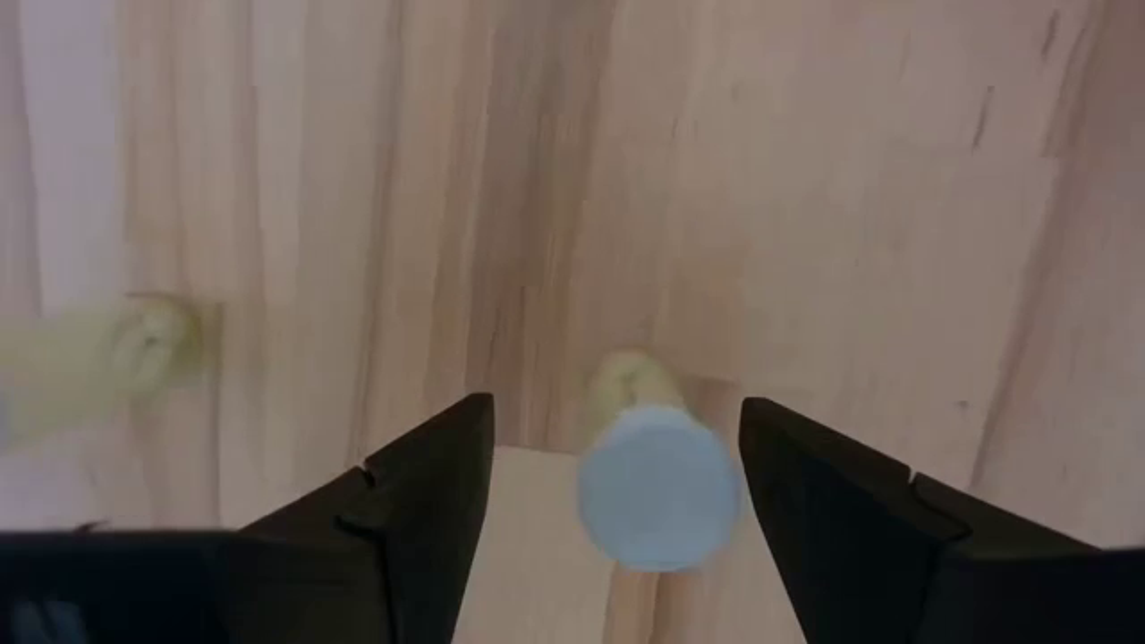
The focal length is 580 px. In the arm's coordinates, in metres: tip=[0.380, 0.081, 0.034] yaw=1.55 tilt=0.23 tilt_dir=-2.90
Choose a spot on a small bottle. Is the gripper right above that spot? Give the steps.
Small bottle: pixel (657, 476)
Going straight down, the gripper lands at: (630, 429)
Error right in the image ≈ 0.004 m
Error up in the image ≈ -0.002 m
Image right, in the arm's axes = (cos(yaw), sin(yaw)) = (cos(1.55), sin(1.55)) = (0.021, 1.000)
Image up, in the arm's axes = (-sin(yaw), cos(yaw)) = (-1.000, 0.021)
Move = error right · image right + error up · image up = 0.004 · (0.021, 1.000) + (-0.002) · (-1.000, 0.021) = (0.002, 0.004) m
New position = tip + move = (0.380, 0.081) + (0.002, 0.004) = (0.382, 0.085) m
Distance to move = √(0.002² + 0.004²) = 0.004 m
Lined up (within 0.02 m)? 0.004 < 0.02, so yes
